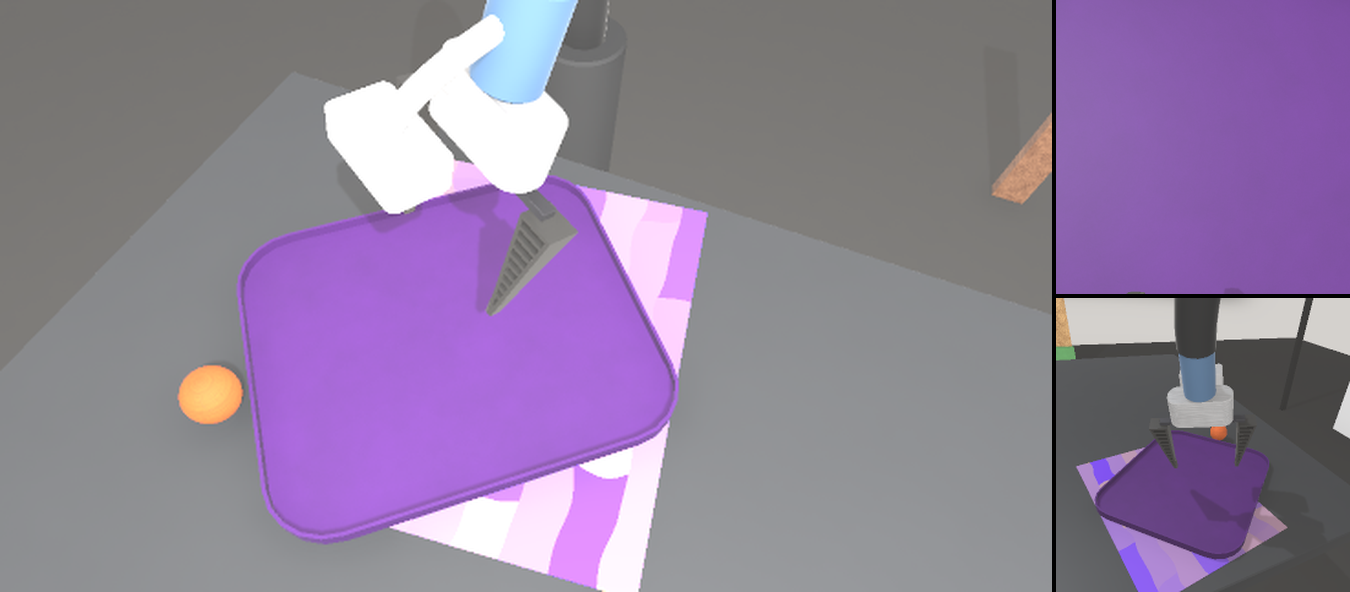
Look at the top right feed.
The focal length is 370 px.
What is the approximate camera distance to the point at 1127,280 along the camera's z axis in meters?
0.179

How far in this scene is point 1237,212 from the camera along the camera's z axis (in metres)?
0.178

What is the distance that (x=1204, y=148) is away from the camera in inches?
7.25

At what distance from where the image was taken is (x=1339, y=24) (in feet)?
0.610

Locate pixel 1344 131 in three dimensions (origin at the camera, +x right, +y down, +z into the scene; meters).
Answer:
(0.073, -0.008, 0.178)

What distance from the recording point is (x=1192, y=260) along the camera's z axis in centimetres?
17.7

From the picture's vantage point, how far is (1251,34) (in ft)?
0.623

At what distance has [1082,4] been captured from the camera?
0.200 metres

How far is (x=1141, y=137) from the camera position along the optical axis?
0.188m

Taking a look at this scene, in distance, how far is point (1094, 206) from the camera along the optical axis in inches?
7.30
